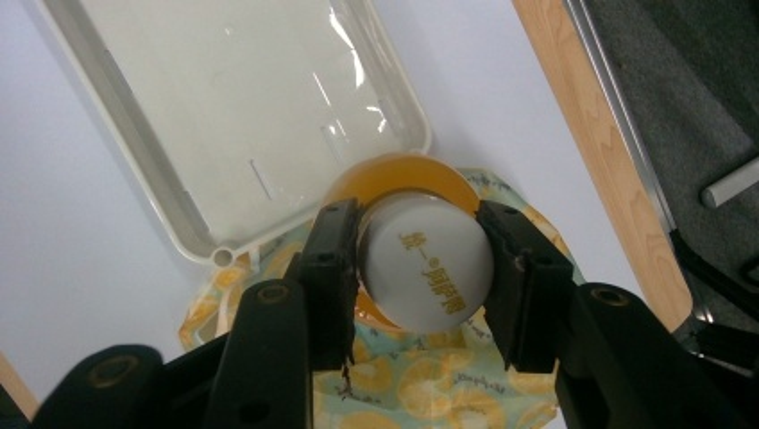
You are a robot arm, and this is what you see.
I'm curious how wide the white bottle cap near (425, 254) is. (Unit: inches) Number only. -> 1.2
